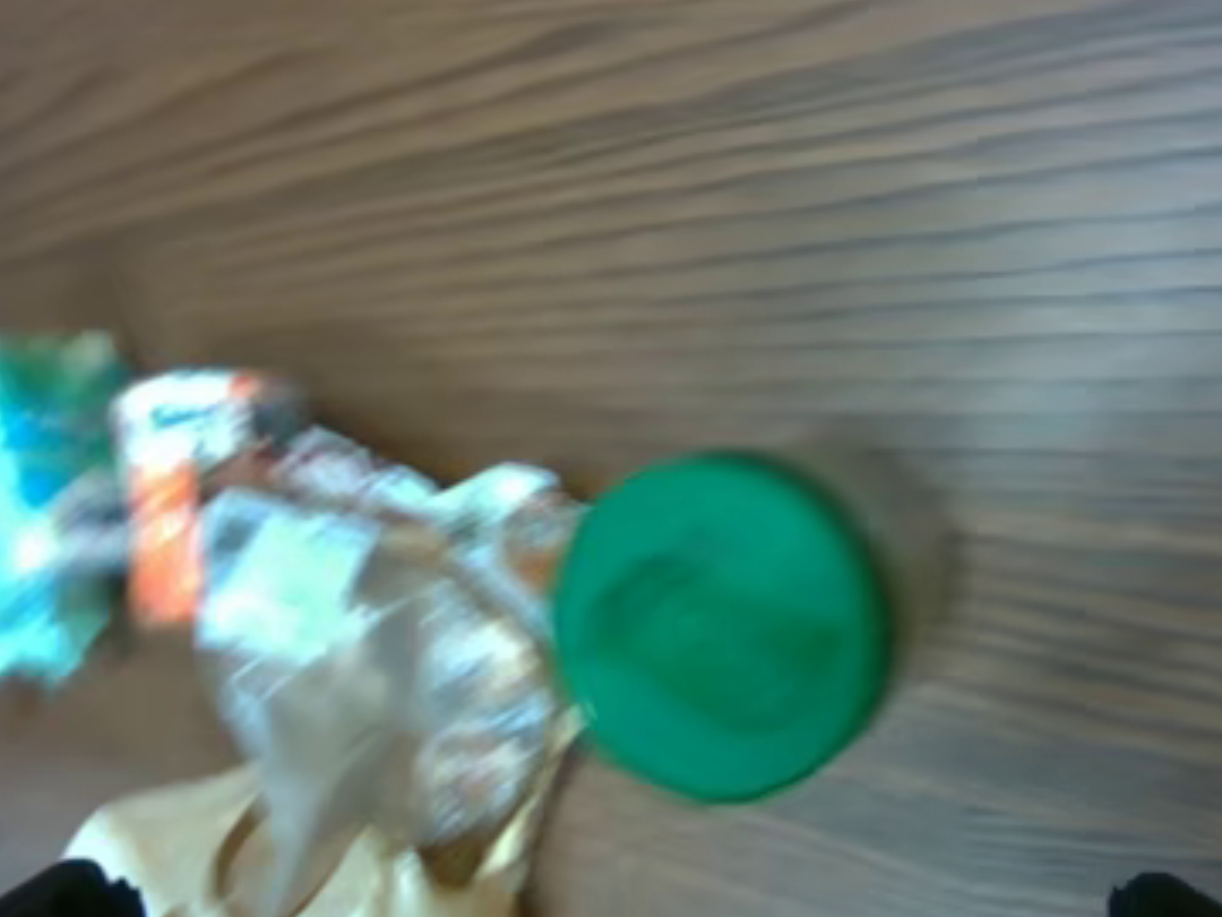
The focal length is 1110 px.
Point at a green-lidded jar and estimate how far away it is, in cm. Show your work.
Position in the image: (731, 616)
Opposite edges: (724, 452), (738, 798)
Span in the image = √((738 − 724)² + (798 − 452)²) = 346 px
Physical span ≈ 6.4 cm
Depth = focal length × physical span / span in the image = 1110 × 6.4 / 346 = 20.5 cm
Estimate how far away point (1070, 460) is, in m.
0.253
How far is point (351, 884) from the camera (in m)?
0.276
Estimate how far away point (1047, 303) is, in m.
0.252
